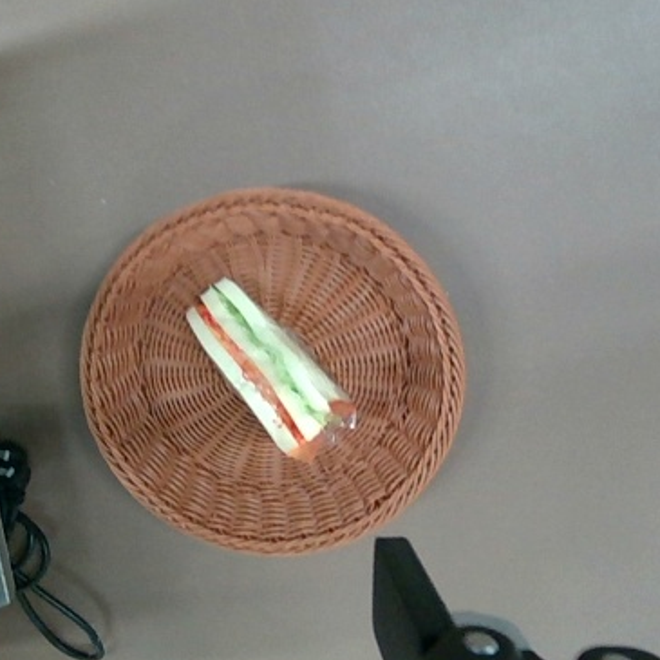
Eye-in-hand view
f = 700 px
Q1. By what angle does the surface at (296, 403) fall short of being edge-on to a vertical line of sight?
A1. ~51°

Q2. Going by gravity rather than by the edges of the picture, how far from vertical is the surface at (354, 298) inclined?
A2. ~85°

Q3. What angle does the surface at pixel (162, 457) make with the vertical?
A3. ~38°

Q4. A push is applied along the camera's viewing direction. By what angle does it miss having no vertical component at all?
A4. ~75°

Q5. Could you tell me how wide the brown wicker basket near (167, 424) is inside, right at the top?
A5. ~27.3 cm

